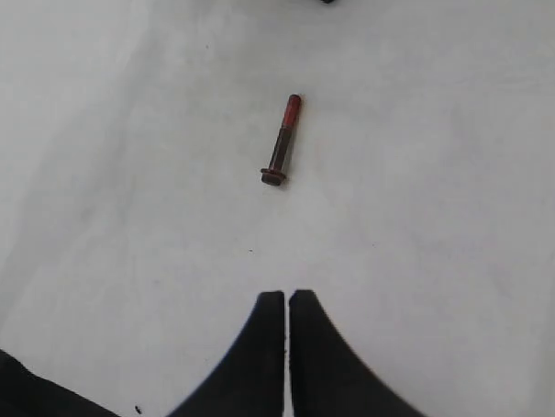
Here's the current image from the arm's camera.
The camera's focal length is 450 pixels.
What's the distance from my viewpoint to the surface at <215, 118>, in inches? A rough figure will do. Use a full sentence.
From the viewpoint of this photo, the surface at <215, 118> is 15 inches away.
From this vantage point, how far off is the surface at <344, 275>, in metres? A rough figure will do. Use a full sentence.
Along the camera's viewing axis, the surface at <344, 275> is 0.32 metres out.
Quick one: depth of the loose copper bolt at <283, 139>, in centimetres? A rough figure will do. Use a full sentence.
The range from the camera to the loose copper bolt at <283, 139> is 34 centimetres.
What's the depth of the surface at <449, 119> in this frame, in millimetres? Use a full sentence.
The camera is separated from the surface at <449, 119> by 297 millimetres.
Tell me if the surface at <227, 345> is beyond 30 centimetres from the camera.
Yes.
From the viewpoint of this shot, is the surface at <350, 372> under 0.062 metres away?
No.
